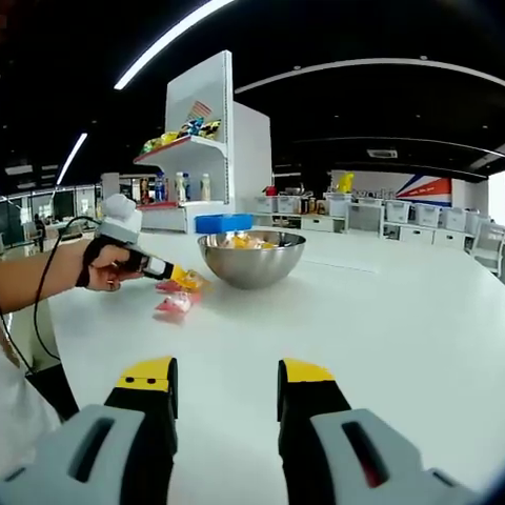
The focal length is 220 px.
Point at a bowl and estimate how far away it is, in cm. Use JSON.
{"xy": [246, 268], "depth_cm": 33.6}
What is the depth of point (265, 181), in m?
3.603
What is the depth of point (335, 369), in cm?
18.2
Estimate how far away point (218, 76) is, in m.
1.188
